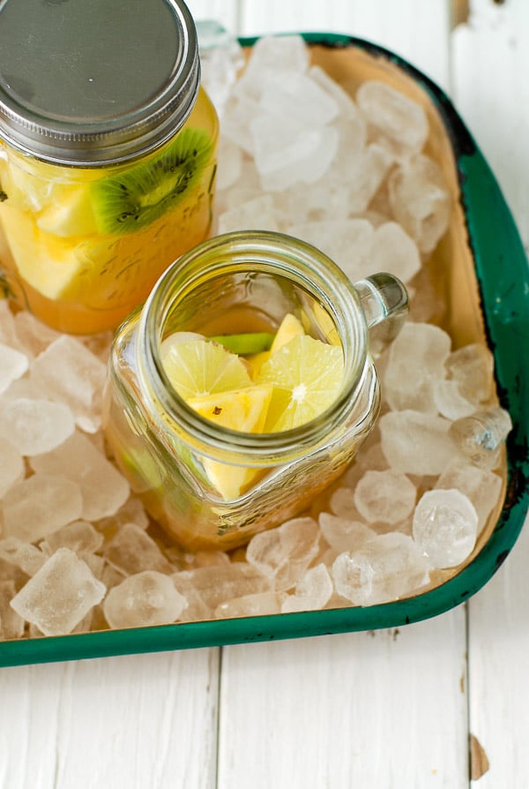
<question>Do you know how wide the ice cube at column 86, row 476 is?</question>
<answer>2.7 cm.</answer>
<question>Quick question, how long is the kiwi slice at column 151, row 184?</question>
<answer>5.0 cm.</answer>
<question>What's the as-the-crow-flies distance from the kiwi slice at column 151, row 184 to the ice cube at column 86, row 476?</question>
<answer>12.1 cm.</answer>
